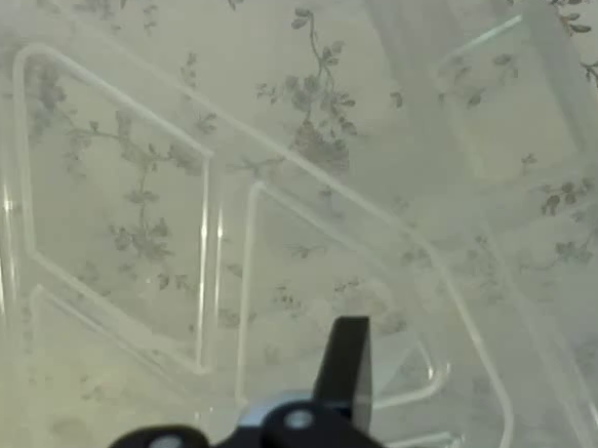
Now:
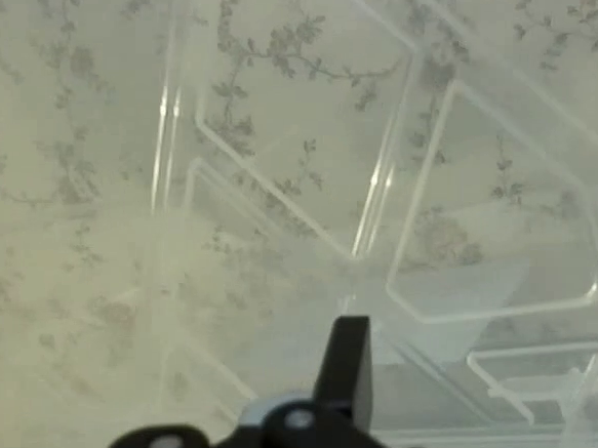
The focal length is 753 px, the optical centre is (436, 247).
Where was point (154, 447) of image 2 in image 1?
on the gripper
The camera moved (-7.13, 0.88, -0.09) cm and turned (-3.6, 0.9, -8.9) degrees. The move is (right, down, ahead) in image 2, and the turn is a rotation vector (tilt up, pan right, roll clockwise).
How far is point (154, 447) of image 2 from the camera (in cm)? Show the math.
Match in image 1: it moves with the camera, so can't triangulate
Depth by eye ≈ 10.4 cm
